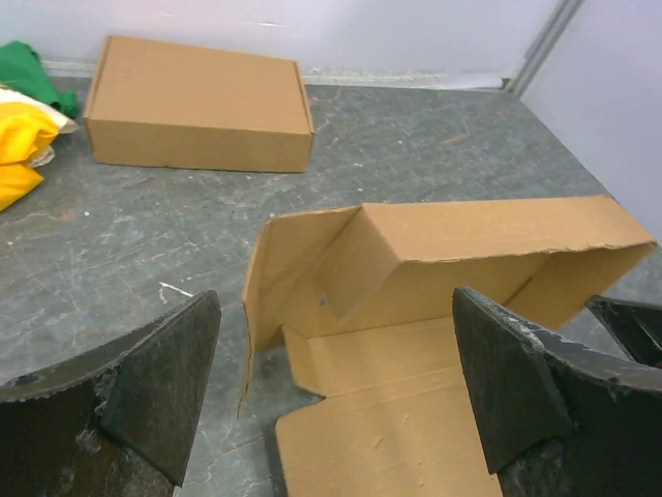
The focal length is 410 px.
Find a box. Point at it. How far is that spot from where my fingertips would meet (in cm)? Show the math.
Where the fingertips would meet: pixel (330, 300), depth ~ 14.9 cm
Box: pixel (171, 106), depth ~ 48.2 cm
Forward = object depth - fingertip depth = 48.2 - 14.9 = 33.3 cm
Right of the fingertips ~ -19.8 cm
Down from the fingertips ~ -19.0 cm
Straight-line distance = sqrt(forward**2 + right**2 + down**2) = sqrt(33.3**2 + (-19.8)**2 + (-19.0)**2) = 43.2 cm
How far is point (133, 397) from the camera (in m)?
0.088
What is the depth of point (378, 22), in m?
0.673
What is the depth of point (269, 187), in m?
0.526
